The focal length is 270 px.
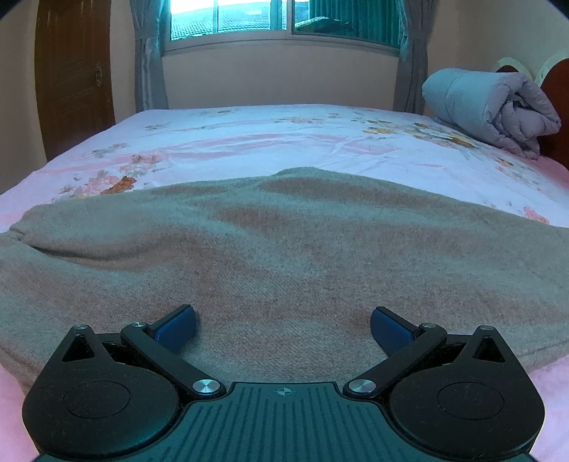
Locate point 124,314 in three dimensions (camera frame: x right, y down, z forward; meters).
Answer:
(-0.088, 0.038, 0.126)

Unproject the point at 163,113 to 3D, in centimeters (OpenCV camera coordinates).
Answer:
(-52.1, -57.8, 96.9)

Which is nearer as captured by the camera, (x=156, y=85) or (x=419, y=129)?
(x=419, y=129)

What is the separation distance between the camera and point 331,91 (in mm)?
1458

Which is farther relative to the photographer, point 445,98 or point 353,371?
point 445,98

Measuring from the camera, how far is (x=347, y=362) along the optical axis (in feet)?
0.37

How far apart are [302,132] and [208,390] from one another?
0.56 metres

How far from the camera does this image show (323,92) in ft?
4.79

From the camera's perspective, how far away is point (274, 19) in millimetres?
1243

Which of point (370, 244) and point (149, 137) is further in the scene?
point (149, 137)

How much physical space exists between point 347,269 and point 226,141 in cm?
40.7

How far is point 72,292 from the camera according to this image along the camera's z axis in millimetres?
134

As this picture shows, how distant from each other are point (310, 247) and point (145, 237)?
120mm

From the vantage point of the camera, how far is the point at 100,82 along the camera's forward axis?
121.3cm

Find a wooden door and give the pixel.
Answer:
[71, 78]

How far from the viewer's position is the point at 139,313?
0.419 ft

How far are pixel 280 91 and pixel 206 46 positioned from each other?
1.846 ft

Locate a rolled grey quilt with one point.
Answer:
(498, 106)

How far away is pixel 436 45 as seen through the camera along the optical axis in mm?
1225
